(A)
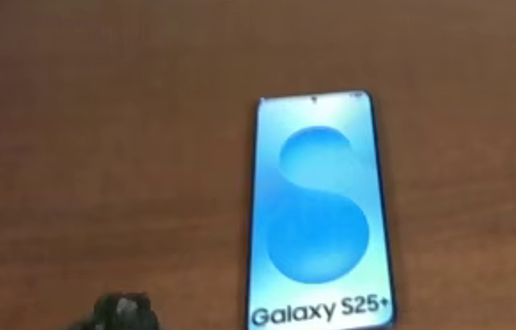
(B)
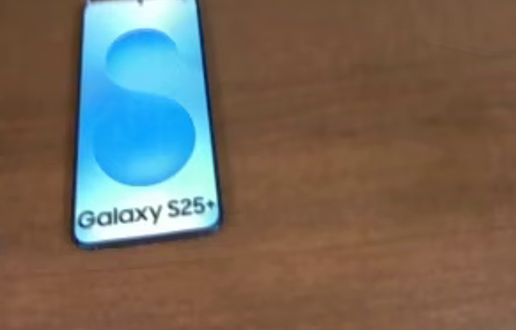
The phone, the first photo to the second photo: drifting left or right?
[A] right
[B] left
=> B
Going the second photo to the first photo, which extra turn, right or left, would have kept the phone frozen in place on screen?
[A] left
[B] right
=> B
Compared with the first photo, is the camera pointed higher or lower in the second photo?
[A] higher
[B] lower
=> B
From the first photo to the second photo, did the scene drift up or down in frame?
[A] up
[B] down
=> A
